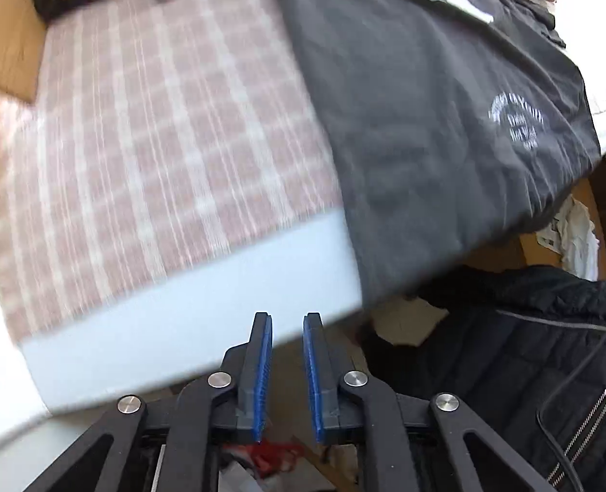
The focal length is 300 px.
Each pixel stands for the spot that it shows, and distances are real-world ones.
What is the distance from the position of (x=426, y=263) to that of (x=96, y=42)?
415 mm

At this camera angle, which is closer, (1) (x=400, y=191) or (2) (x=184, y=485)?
(2) (x=184, y=485)

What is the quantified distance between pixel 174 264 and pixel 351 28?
0.268 m

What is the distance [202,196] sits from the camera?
226 millimetres

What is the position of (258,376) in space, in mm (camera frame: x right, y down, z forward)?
(-12, 37, 78)

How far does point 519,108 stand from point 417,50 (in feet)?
0.445

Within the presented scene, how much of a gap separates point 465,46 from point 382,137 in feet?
0.601

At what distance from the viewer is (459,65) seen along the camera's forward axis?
9.20 inches

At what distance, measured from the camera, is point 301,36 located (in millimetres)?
228

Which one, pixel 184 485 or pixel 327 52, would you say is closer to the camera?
pixel 184 485

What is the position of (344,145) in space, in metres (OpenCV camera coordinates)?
(0.032, -0.077, 0.218)

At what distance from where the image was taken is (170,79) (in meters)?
0.223

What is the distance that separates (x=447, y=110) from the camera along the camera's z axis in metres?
0.225

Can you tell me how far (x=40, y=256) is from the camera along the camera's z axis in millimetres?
204

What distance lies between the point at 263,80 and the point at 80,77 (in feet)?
0.696

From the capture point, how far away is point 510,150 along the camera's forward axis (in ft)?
0.761

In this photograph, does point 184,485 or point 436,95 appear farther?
point 436,95

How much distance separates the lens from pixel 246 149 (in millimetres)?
230

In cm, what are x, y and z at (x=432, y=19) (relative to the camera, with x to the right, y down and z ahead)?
(14.9, -25.3, 23.8)

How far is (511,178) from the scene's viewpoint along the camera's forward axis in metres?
0.229

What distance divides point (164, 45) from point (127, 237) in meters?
0.194
